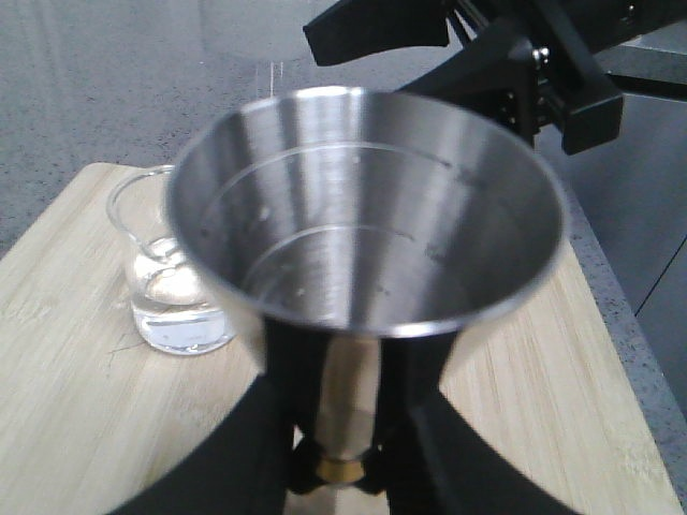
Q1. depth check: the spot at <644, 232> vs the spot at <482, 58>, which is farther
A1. The spot at <644, 232>

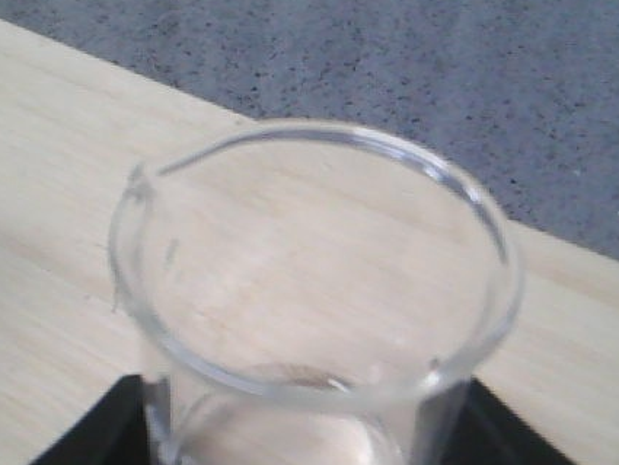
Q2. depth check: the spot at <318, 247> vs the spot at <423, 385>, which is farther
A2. The spot at <318, 247>

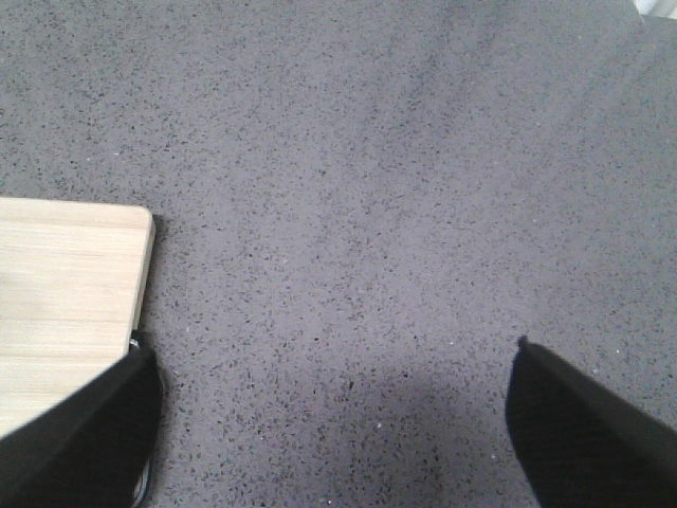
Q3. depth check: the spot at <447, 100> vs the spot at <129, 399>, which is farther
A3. The spot at <447, 100>

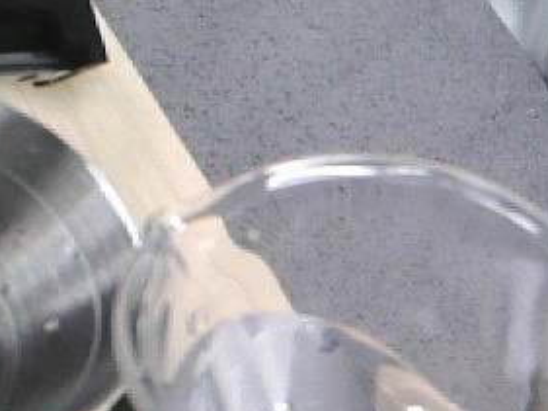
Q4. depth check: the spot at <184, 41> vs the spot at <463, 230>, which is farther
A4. The spot at <184, 41>

